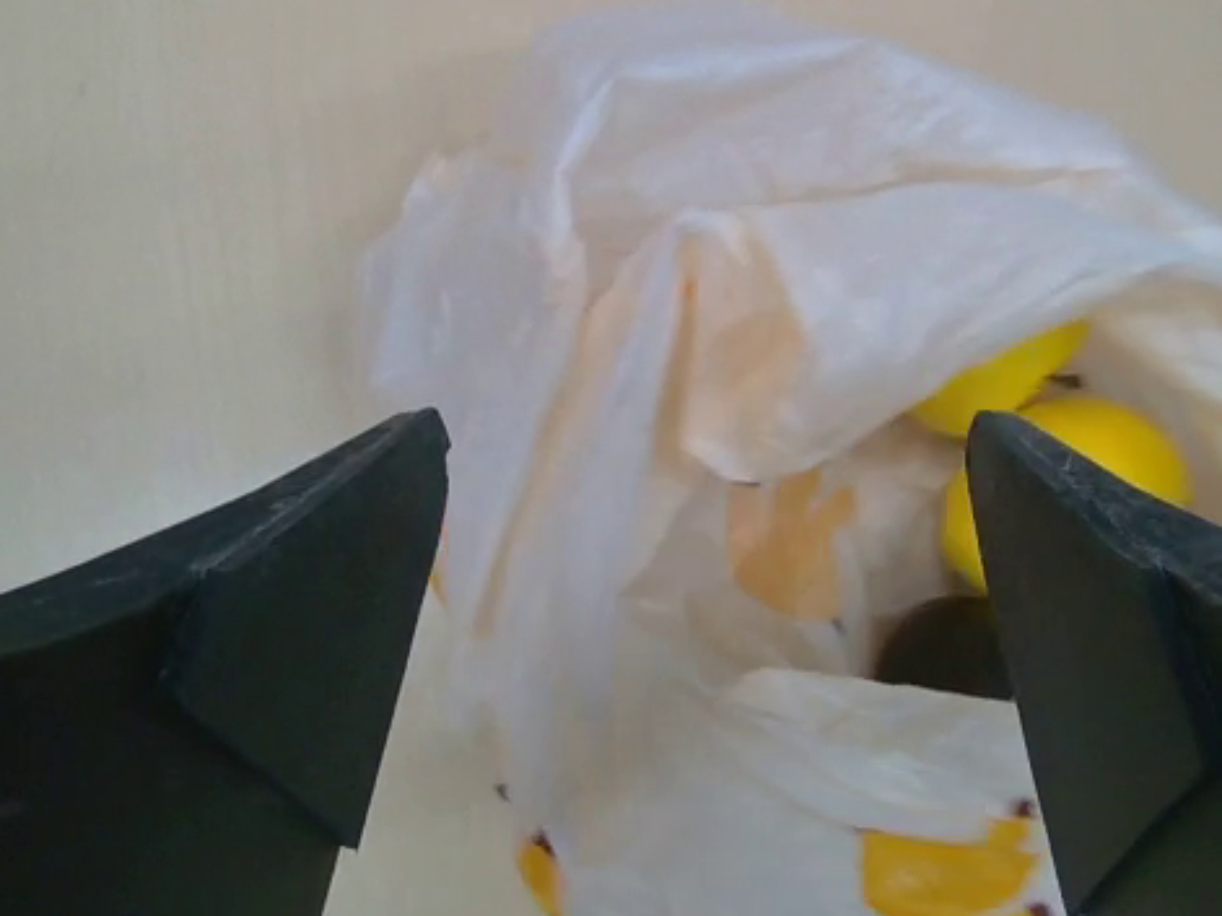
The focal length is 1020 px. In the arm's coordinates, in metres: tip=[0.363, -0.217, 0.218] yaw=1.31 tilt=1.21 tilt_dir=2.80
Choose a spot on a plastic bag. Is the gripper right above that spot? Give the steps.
Plastic bag: pixel (730, 234)
Spot straight below the gripper: (611, 560)
Gap right in the image ≈ 0.021 m
Gap up in the image ≈ 0.076 m
Image right, in the arm's axes = (cos(yaw), sin(yaw)) = (cos(1.31), sin(1.31)) = (0.258, 0.966)
Image up, in the arm's axes = (-sin(yaw), cos(yaw)) = (-0.966, 0.258)
Move = gap right × image right + gap up × image up = 0.021 × (0.258, 0.966) + 0.076 × (-0.966, 0.258) = (-0.068, 0.040) m
Target = tip + move = (0.363, -0.217) + (-0.068, 0.040) = (0.295, -0.177) m
Distance to move = √((-0.068)² + 0.040²) = 0.079 m
Lined up (within 0.02 m)? 0.079 ≥ 0.02, so no
